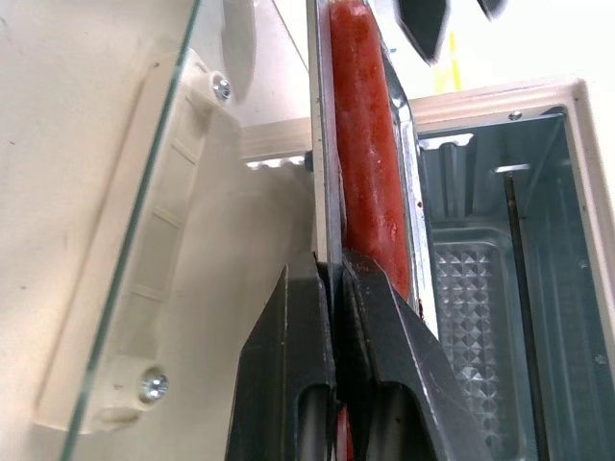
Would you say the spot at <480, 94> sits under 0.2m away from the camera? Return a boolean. false
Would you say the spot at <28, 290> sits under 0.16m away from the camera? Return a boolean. true
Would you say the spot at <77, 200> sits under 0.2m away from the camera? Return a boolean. true
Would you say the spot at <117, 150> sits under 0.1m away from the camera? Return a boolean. false
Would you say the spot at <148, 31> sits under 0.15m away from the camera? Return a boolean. false
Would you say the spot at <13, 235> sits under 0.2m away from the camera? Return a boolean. true
